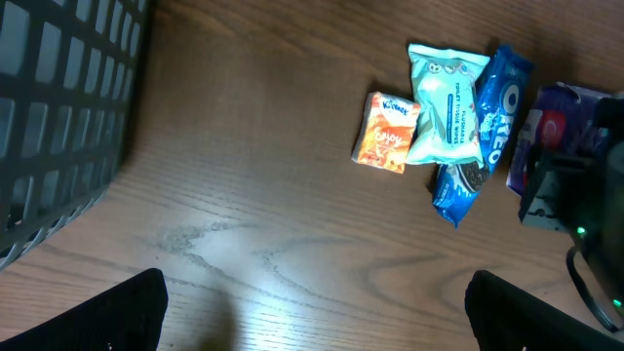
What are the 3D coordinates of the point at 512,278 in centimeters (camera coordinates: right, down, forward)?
(24.9, 12.8, 39.5)

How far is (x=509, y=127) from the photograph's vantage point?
1.101 feet

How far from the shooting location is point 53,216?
180mm

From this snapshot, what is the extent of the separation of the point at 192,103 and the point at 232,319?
9.11 inches

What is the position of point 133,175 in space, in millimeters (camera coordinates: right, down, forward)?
(-179, 0, 309)

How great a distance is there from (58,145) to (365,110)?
251 millimetres

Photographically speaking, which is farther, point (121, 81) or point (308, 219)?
point (308, 219)

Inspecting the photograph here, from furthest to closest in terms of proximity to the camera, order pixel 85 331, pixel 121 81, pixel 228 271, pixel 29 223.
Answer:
1. pixel 228 271
2. pixel 121 81
3. pixel 29 223
4. pixel 85 331

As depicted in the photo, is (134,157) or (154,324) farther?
(134,157)

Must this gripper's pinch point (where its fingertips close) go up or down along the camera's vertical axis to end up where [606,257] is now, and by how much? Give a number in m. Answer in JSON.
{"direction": "down", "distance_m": 0.022}

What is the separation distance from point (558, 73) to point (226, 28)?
0.378m

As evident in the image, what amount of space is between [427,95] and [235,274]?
272 millimetres

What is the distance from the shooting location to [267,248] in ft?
1.115

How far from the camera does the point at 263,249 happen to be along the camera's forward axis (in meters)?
0.339

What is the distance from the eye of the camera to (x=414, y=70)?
32.3cm

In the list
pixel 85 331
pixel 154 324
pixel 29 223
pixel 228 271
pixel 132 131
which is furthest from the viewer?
pixel 228 271

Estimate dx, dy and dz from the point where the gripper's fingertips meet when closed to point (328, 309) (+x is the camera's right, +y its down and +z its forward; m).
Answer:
(0.016, 0.118, 0.265)

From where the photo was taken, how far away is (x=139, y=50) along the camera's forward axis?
0.275 metres

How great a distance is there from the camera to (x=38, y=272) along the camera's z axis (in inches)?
12.08

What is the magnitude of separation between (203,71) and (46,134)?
17.5 centimetres

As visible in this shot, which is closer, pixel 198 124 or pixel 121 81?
pixel 121 81

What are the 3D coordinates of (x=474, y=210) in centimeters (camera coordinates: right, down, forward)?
(18.9, 4.0, 37.4)

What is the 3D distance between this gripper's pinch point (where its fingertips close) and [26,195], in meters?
0.150

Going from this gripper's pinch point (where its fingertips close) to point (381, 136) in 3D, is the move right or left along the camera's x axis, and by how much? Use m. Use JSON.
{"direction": "right", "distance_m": 0.067}

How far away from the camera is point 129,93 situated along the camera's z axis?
26.6 cm

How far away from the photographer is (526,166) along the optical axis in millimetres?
339

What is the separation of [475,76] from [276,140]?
0.215 metres
